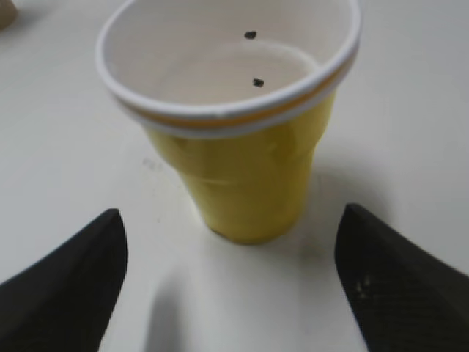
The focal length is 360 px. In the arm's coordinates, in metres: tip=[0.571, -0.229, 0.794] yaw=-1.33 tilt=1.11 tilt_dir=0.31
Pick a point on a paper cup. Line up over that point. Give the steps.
Paper cup: at (231, 125)
Going straight down, the gripper lands at: (232, 238)
Gap right in the picture ≈ 0.006 m
Gap up in the picture ≈ 0.001 m
Picture right, in the arm's axes = (cos(yaw), sin(yaw)) = (cos(-1.33), sin(-1.33)) = (0.238, -0.971)
Picture up, in the arm's axes = (-sin(yaw), cos(yaw)) = (0.971, 0.238)
Move = gap right × picture right + gap up × picture up = 0.006 × (0.238, -0.971) + 0.001 × (0.971, 0.238) = (0.002, -0.006) m
Target = tip + move = (0.571, -0.229) + (0.002, -0.006) = (0.573, -0.235) m
Length of the move = √(0.002² + (-0.006)²) = 0.006 m
Lined up already (within 0.02 m)? 0.006 < 0.02, so yes
